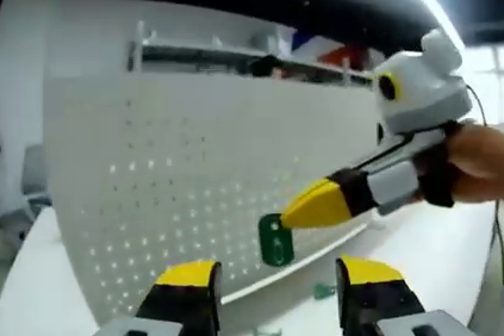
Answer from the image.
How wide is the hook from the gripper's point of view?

About 23 millimeters

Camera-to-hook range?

About 165 millimeters

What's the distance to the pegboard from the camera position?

About 333 millimeters

